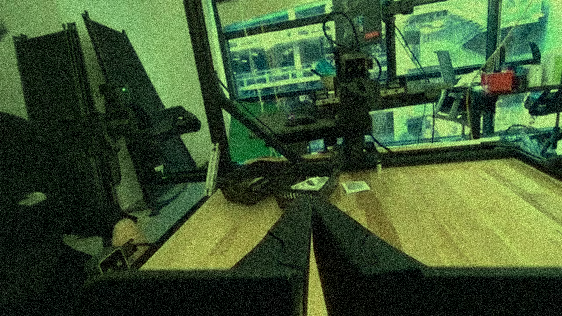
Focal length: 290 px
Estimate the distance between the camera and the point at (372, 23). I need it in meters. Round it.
Estimated at 1.05 m.
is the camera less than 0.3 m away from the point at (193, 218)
no
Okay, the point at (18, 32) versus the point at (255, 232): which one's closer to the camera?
The point at (255, 232), by the look of it.
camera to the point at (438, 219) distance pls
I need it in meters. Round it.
About 0.46 m from the camera.
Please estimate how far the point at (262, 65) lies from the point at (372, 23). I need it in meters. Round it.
Around 2.52 m, point to point.
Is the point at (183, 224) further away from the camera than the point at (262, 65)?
no
